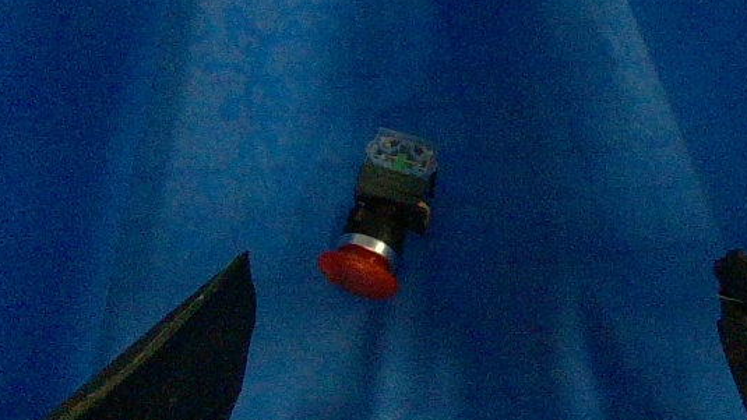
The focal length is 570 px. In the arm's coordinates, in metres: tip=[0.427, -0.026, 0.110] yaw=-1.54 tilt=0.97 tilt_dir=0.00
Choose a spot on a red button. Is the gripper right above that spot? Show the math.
Red button: pixel (377, 221)
Going straight down, the gripper lands at: (443, 369)
Offset right in the image ~ -0.028 m
Offset up in the image ~ 0.064 m
Image right, in the arm's axes = (cos(yaw), sin(yaw)) = (cos(-1.54), sin(-1.54)) = (0.031, -1.000)
Image up, in the arm's axes = (-sin(yaw), cos(yaw)) = (1.000, 0.031)
Move = offset right * image right + offset up * image up = -0.028 * (0.031, -1.000) + 0.064 * (1.000, 0.031) = (0.063, 0.030) m
Target = tip + move = (0.427, -0.026) + (0.063, 0.030) = (0.490, 0.004) m
Length of the move = sqrt(0.063**2 + 0.030**2) = 0.070 m
Lined up (within 0.02 m)? 0.070 >= 0.02, so no
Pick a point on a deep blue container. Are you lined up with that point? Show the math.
Deep blue container: pixel (559, 165)
Going straight down, the gripper lands at: (443, 369)
Offset right in the image ~ 0.070 m
Offset up in the image ~ 0.109 m
Image right, in the arm's axes = (cos(yaw), sin(yaw)) = (cos(-1.54), sin(-1.54)) = (0.031, -1.000)
Image up, in the arm's axes = (-sin(yaw), cos(yaw)) = (1.000, 0.031)
Move = offset right * image right + offset up * image up = 0.070 * (0.031, -1.000) + 0.109 * (1.000, 0.031) = (0.111, -0.067) m
Target = tip + move = (0.427, -0.026) + (0.111, -0.067) = (0.538, -0.093) m
Length of the move = sqrt(0.111**2 + (-0.067)**2) = 0.130 m
Lined up (within 0.02 m)? 0.130 >= 0.02, so no
